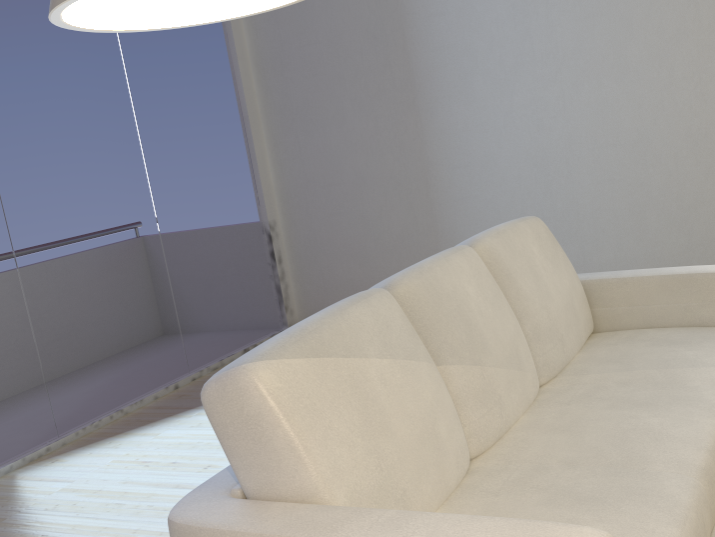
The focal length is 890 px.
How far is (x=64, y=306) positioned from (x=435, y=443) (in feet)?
9.66

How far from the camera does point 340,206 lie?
229 inches

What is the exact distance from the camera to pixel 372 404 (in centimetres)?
189

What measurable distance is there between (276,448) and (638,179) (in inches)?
145

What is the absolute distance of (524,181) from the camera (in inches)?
204

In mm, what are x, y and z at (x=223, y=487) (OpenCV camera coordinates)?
(-275, 448, 1817)

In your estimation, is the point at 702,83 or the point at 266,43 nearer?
the point at 702,83

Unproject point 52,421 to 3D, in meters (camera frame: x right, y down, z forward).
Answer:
(-1.48, 0.74, 4.34)

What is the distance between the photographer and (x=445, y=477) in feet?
6.65

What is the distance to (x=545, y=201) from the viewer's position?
5.14m

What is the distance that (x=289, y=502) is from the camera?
5.62ft

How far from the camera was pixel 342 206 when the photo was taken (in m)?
5.81

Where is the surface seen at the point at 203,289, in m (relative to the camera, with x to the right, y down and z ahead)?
(-0.93, 0.13, 5.38)

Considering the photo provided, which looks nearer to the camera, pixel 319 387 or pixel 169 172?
pixel 319 387

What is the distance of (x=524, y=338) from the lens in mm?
2665

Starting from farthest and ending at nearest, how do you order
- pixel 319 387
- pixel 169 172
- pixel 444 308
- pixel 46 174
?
pixel 169 172 > pixel 46 174 > pixel 444 308 > pixel 319 387

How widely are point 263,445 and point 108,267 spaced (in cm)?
325

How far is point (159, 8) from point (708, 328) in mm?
2861

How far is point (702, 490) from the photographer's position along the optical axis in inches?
75.9

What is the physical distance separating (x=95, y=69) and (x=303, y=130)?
149cm

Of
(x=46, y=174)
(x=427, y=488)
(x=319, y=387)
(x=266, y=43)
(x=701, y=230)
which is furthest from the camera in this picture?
(x=266, y=43)

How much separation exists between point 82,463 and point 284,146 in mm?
2656

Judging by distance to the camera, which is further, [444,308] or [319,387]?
[444,308]
